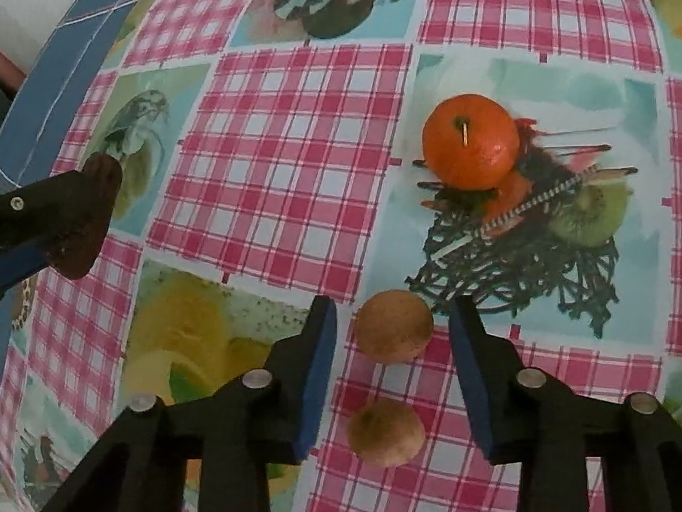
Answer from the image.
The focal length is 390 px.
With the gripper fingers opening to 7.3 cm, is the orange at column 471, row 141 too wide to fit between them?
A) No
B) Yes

A)

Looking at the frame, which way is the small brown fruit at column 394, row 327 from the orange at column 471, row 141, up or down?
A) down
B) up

A)

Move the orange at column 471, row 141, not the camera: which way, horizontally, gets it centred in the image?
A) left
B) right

A)

